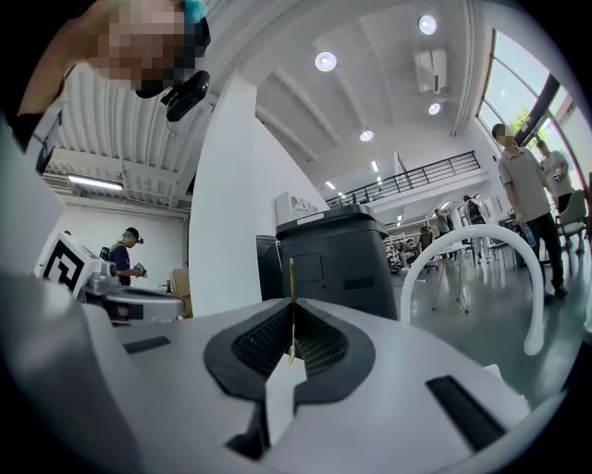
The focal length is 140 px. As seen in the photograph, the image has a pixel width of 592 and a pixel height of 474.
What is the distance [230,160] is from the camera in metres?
0.593

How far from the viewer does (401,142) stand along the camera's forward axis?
160.96 inches

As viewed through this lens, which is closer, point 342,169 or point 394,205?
point 394,205

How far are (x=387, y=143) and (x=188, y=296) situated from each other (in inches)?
281.06

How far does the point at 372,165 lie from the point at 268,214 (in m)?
5.422

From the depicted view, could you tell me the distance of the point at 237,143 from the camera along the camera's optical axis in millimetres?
639

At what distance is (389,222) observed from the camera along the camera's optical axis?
5.481 metres

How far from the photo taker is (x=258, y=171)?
2084 millimetres

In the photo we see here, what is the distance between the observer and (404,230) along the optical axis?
4946 millimetres

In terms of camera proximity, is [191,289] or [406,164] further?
[406,164]

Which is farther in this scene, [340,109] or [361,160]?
[361,160]

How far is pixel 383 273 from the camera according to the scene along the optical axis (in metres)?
0.518

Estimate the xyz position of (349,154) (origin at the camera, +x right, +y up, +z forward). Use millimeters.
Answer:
(2349, 3441, 5375)

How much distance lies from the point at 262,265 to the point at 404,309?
35.86 inches

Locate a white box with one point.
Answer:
[301, 207]

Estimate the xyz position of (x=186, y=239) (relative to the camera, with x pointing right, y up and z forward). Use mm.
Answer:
(-1766, -96, 1941)

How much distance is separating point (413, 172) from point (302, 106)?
479.3cm

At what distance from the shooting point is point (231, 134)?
617 millimetres
